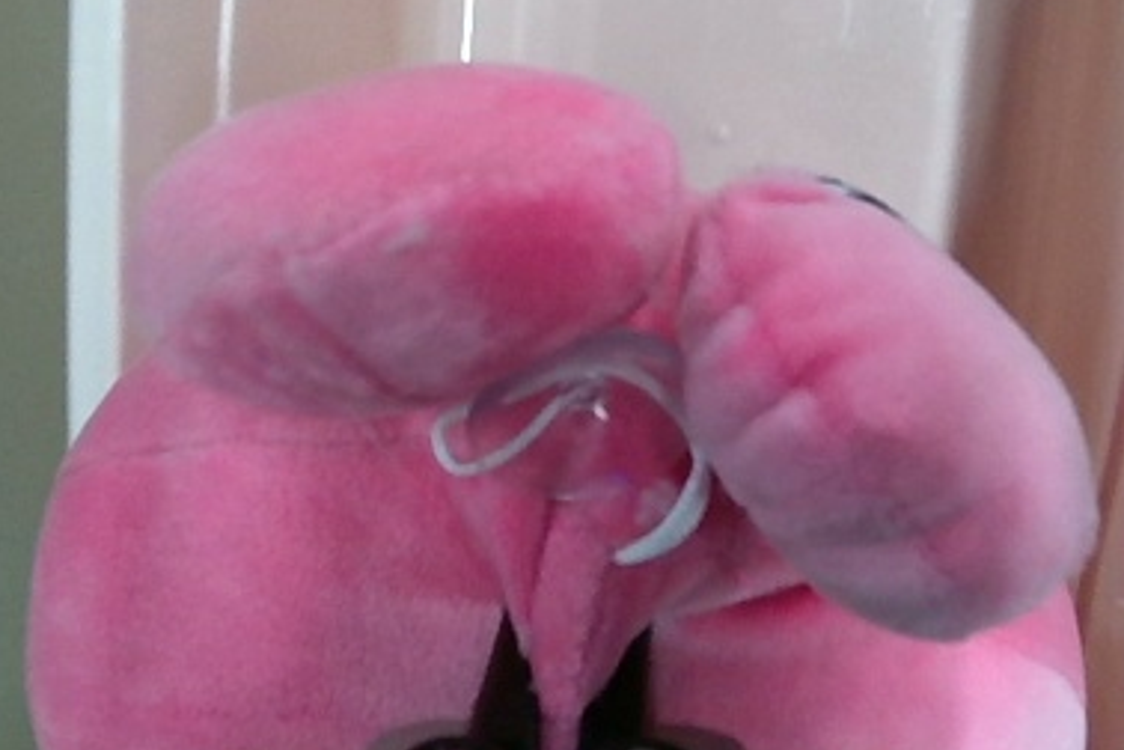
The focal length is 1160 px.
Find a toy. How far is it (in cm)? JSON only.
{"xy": [477, 373], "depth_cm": 13.3}
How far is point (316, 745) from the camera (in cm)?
14.3
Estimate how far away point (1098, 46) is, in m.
0.309
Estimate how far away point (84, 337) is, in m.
0.256
